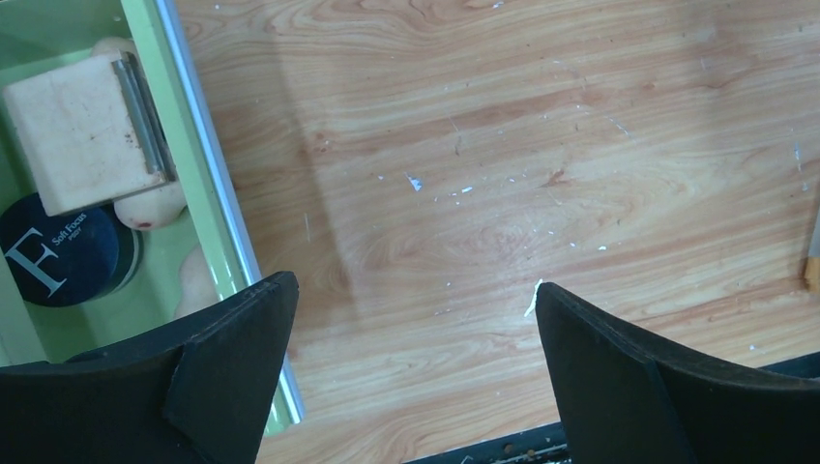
The camera depth at the compact located at (70,251) is 8.8 inches.
With the gripper as reference, the compact located at (70,251) sits to the left.
